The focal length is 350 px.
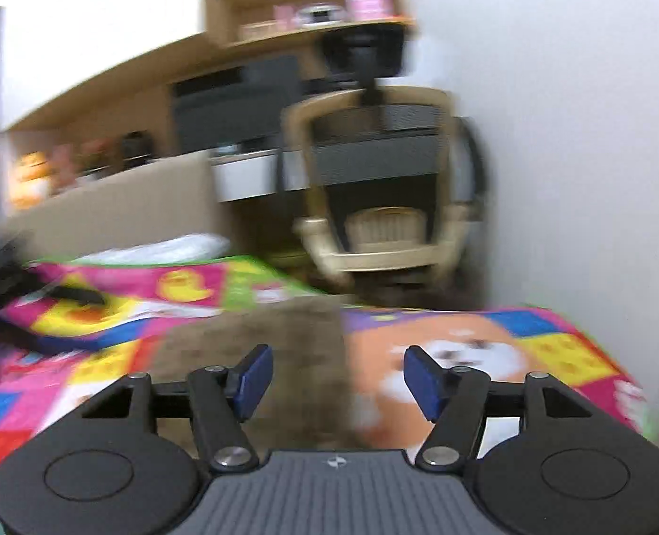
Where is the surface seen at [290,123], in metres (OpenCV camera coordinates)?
(-0.105, -0.384, 0.889)

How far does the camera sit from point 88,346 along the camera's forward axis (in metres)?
0.476

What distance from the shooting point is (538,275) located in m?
0.681

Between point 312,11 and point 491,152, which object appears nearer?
point 491,152

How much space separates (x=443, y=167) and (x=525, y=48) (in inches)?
17.24

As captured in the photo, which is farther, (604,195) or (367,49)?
(367,49)

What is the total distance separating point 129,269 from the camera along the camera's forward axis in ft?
2.590

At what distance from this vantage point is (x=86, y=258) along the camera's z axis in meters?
1.270

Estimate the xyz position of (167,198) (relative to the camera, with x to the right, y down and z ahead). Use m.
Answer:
(-0.650, -0.274, 1.298)

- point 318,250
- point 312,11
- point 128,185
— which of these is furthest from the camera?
point 312,11

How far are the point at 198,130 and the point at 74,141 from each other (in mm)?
991

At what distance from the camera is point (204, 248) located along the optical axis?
1167 mm

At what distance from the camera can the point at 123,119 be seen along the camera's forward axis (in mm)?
1665

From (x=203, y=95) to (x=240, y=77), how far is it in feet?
0.687

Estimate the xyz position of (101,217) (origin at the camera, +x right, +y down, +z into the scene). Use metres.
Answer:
(-1.017, -0.221, 1.328)

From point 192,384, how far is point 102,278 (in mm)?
812

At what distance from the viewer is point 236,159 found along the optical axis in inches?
52.00

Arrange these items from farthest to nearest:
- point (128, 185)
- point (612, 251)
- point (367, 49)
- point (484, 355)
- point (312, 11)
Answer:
point (312, 11) > point (128, 185) > point (367, 49) > point (612, 251) > point (484, 355)

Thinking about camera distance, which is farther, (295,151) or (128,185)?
(128,185)

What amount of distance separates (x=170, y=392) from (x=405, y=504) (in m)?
0.070

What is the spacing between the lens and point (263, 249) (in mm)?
1595

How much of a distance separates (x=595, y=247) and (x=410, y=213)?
57.6 cm

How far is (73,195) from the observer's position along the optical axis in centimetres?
132.0
